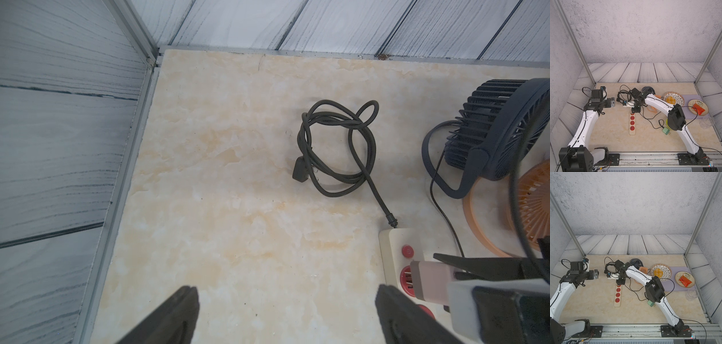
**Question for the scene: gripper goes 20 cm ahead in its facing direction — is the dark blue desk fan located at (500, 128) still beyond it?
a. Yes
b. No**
b.

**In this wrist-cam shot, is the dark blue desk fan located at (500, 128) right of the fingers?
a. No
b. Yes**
b.

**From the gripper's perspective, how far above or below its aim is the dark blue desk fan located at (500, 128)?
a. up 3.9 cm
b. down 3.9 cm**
a.

